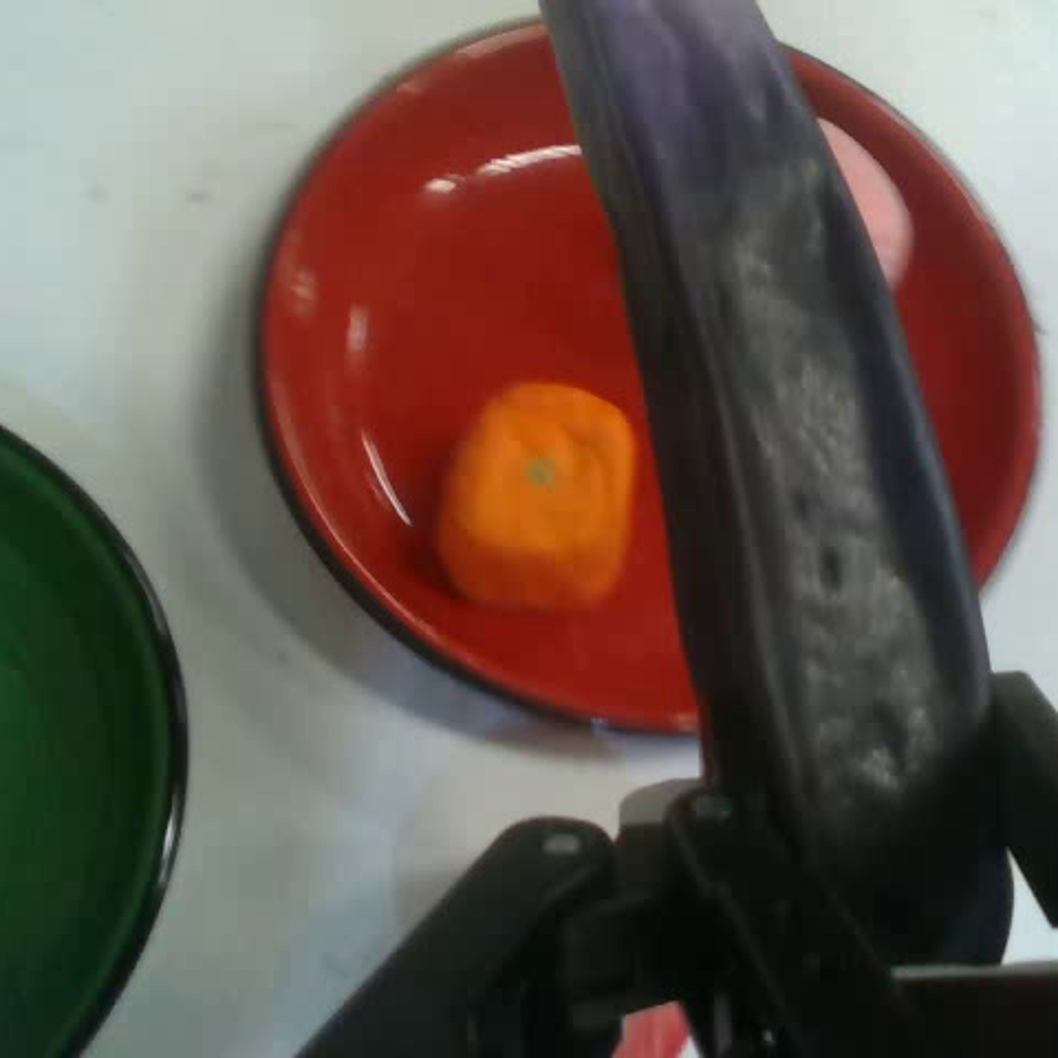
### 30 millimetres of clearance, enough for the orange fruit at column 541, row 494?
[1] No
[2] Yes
[1] No

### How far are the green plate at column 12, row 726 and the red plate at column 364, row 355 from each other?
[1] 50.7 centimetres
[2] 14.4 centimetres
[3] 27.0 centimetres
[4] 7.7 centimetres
[2] 14.4 centimetres

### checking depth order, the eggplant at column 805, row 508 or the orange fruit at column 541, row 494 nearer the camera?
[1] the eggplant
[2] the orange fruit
[1] the eggplant

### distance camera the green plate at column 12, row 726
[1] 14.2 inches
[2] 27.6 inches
[1] 14.2 inches

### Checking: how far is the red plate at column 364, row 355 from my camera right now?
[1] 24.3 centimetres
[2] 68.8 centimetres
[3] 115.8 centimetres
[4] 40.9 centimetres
[4] 40.9 centimetres

